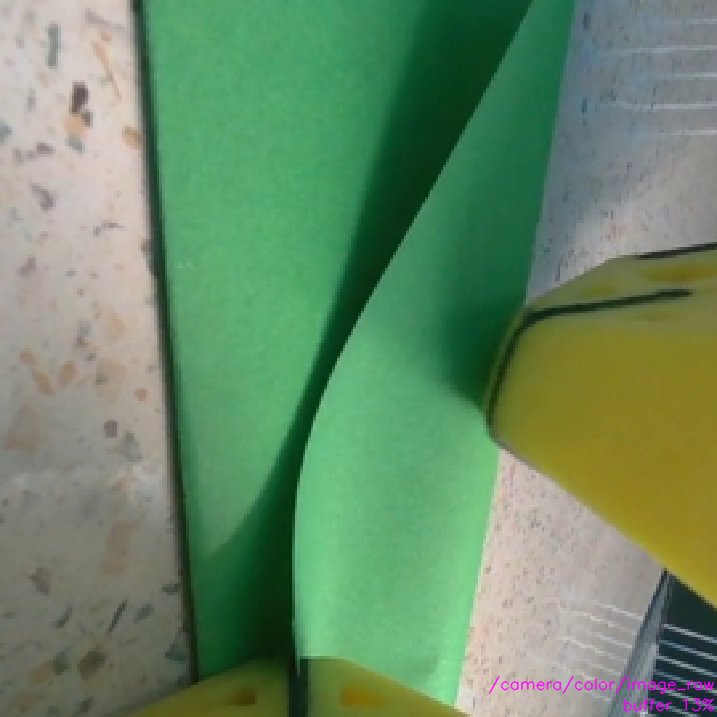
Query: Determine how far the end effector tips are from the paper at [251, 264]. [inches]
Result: 2.2
